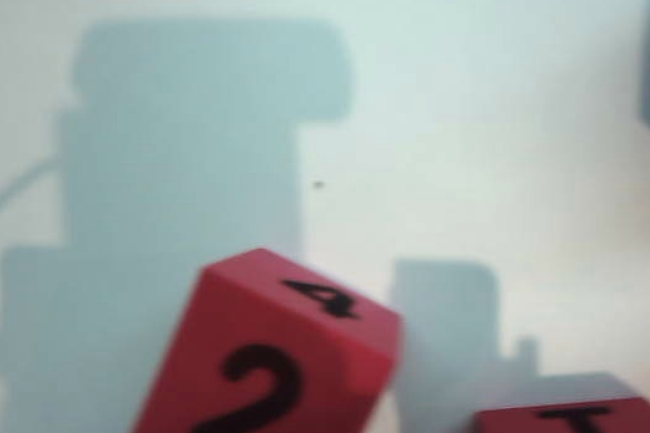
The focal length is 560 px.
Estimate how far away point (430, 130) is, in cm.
17.2
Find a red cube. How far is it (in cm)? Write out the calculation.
Pixel: (264, 391)
Endpoints: (173, 338), (362, 430)
Size in the image = sqrt((362 - 173)^2 + (430 - 338)^2) = 210 px
Physical size: about 5.0 cm
Depth = focal length * physical size / size in the image = 560 * 5.0 / 210 = 13.3 cm
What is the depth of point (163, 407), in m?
0.14
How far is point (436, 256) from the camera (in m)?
0.18
